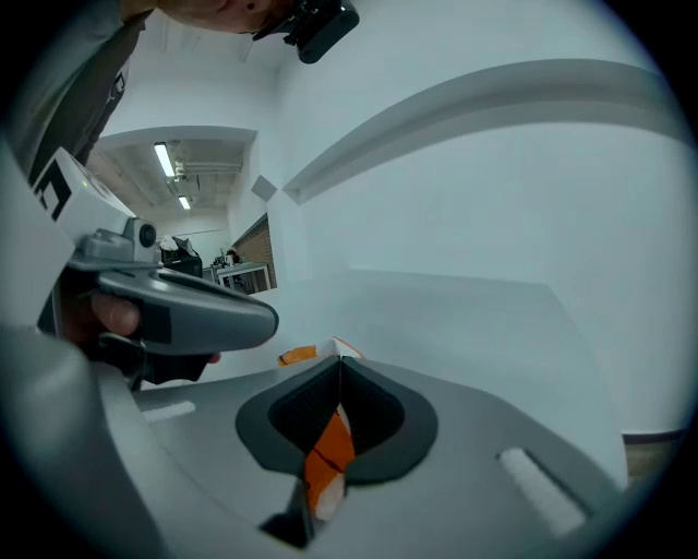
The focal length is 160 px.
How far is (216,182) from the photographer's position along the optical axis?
352.9cm

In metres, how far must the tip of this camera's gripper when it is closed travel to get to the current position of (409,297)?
0.434

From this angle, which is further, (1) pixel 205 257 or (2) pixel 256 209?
(1) pixel 205 257

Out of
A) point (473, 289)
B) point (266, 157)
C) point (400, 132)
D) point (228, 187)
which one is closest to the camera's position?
point (473, 289)

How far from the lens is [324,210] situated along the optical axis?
1.209 meters

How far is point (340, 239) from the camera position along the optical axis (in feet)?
3.742

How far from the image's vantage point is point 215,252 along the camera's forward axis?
5.336 meters

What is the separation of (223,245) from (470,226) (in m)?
7.430

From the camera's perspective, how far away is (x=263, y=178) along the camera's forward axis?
1261mm

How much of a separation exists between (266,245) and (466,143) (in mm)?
2798

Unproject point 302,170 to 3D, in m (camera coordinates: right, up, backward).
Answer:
(-0.339, 0.769, -1.066)

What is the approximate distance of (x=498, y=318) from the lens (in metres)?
0.293

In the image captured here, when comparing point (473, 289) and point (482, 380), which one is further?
point (473, 289)

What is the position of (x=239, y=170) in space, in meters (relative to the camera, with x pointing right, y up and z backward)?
(-2.443, 2.342, -2.912)

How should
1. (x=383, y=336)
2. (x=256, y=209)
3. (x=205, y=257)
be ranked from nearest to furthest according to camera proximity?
(x=383, y=336)
(x=256, y=209)
(x=205, y=257)

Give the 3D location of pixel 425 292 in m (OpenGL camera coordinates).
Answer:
(0.258, -0.054, -0.523)

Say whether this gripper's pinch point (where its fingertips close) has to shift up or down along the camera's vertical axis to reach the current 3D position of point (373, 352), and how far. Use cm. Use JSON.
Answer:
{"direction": "down", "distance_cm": 8.1}

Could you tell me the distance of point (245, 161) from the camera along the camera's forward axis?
250.5 centimetres

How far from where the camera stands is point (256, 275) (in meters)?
3.369

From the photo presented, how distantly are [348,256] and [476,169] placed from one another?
0.854 meters

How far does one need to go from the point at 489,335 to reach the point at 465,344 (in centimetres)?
6.3

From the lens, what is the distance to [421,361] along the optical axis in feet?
0.761

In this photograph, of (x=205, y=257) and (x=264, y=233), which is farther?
(x=205, y=257)

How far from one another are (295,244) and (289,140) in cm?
92.0

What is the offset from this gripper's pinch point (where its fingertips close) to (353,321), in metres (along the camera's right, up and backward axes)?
(0.019, -0.057, -0.282)

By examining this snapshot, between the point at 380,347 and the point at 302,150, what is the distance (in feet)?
4.351

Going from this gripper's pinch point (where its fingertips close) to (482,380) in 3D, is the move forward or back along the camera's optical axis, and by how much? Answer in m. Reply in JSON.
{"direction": "forward", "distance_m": 0.062}
